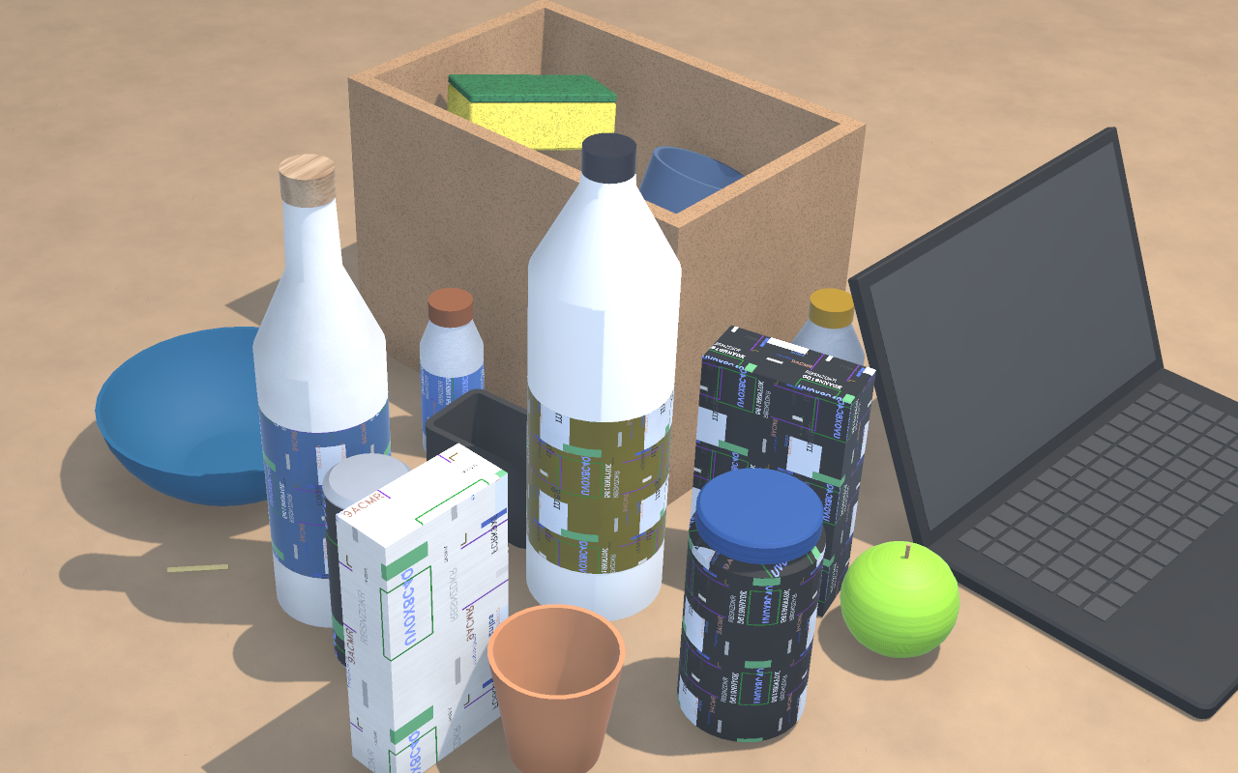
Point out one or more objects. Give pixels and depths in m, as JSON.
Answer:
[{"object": "bottle", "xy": [313, 385], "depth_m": 1.014}]

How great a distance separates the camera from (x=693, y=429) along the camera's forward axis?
1.215 metres

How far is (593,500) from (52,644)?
1.121ft

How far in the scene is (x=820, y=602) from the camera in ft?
3.724

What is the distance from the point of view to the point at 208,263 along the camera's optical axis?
1.468 m

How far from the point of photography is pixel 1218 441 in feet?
4.238

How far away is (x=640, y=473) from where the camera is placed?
3.521 ft

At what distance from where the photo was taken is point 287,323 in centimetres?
100.8

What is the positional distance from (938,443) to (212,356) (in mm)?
513

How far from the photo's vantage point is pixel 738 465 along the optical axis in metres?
1.111

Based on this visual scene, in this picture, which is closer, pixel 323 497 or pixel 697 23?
pixel 323 497

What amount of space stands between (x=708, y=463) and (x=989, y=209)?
0.897 feet

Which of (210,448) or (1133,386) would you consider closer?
(210,448)

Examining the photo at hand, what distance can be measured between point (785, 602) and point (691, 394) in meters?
0.240

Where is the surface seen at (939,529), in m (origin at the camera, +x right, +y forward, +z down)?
(0.212, 1.191, 0.094)

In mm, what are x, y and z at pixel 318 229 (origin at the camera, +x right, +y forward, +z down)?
(-164, 985, -86)

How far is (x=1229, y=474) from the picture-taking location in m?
1.260

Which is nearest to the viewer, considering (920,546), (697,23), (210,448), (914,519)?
(920,546)
